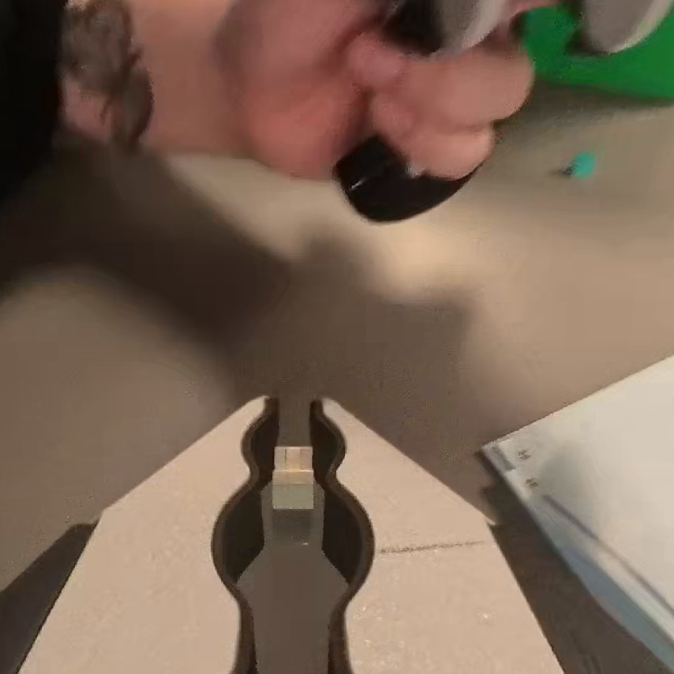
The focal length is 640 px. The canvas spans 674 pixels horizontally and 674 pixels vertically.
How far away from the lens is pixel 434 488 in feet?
0.334

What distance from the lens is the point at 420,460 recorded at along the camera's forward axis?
0.681ft

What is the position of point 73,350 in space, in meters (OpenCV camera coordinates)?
(-0.100, 0.007, 0.237)

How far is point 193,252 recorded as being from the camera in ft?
0.884

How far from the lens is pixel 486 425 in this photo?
0.711 ft

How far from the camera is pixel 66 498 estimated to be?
19.7 centimetres

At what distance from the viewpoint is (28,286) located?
0.257 metres

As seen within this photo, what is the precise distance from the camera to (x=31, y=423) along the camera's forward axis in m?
0.216

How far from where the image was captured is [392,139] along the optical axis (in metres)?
0.198

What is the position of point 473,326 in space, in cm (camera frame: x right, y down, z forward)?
(4.9, 0.0, 24.5)

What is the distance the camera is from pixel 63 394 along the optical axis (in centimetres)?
22.4
